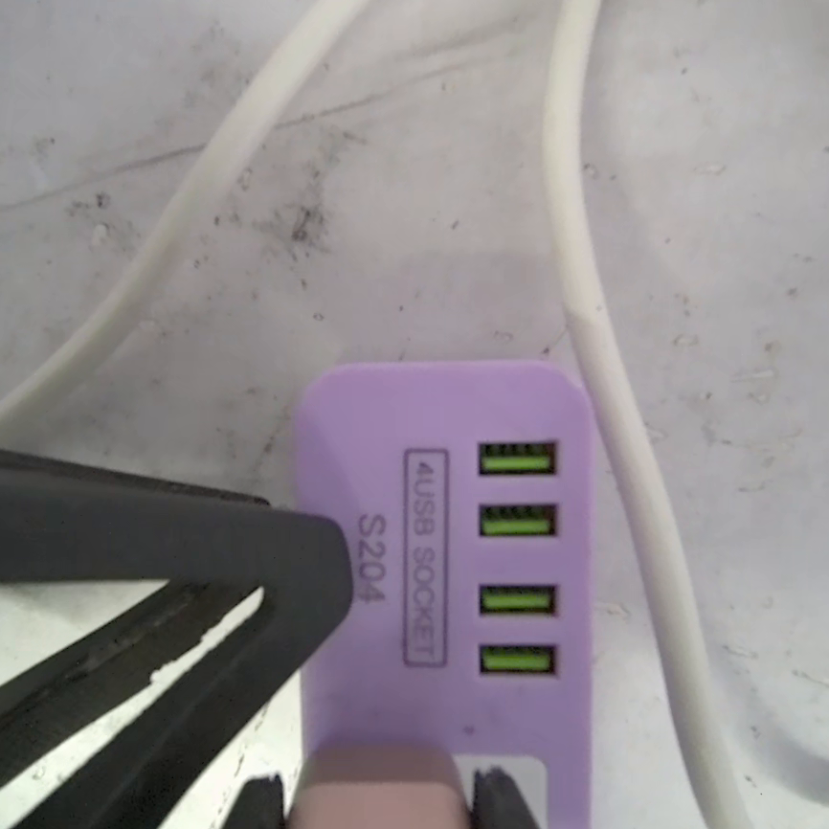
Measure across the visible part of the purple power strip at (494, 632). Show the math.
Physical span ≈ 3.9 cm
Endpoints: (335, 632), (590, 632)
Apparent span = 590 − 335 = 255 px
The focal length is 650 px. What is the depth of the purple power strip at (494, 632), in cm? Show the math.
Depth = focal length × physical span / apparent span = 650 × 3.9 / 255 = 9.9 cm
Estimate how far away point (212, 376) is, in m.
0.139
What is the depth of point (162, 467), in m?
0.141
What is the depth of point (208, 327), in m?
0.139
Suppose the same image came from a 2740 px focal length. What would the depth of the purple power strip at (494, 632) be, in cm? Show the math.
Depth = focal length × physical span / apparent span = 2740 × 3.9 / 255 = 41.9 cm
